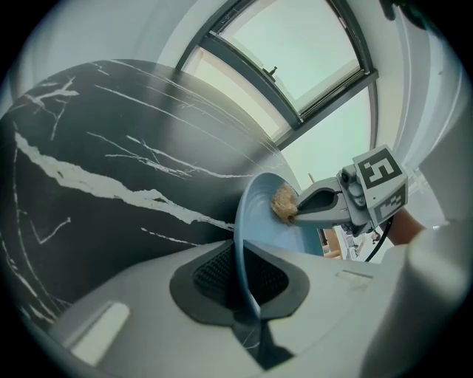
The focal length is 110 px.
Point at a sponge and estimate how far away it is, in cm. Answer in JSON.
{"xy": [283, 203], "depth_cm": 18.0}
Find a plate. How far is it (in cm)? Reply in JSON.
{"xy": [255, 214], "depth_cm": 14.9}
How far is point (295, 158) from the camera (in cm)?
116.3
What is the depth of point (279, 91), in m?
0.569
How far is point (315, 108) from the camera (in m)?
0.638
